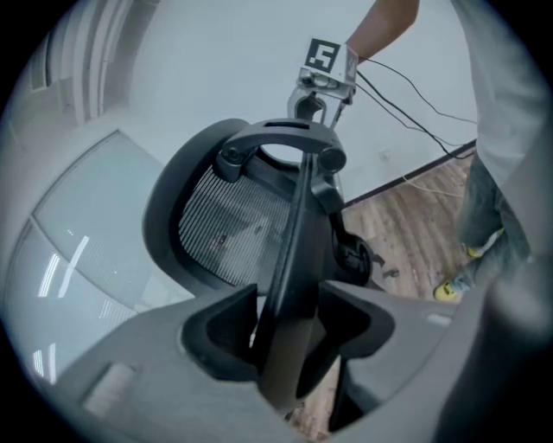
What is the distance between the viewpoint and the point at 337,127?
30.01 inches

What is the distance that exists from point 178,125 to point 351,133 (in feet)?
4.719

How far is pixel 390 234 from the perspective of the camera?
817 millimetres

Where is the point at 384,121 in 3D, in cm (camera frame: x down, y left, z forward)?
(-69.3, -72.0, 63.2)

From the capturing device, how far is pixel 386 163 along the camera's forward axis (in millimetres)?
842

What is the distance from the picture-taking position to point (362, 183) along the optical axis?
1.027m

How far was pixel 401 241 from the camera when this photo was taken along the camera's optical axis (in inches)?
28.94

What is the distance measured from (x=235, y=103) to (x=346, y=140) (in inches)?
33.21

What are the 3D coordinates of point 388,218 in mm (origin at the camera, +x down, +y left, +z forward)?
(-19, -864, 886)

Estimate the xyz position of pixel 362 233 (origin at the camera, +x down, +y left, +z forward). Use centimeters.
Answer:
(10.5, -68.2, 100.0)

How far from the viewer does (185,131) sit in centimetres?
87.8

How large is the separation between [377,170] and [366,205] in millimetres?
335

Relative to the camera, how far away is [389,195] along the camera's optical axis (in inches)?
37.80

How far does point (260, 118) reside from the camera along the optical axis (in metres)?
0.794

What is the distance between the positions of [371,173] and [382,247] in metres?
0.613

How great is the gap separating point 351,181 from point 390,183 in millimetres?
372

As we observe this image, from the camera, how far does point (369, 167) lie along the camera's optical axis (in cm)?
90.7

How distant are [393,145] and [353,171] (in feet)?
1.267
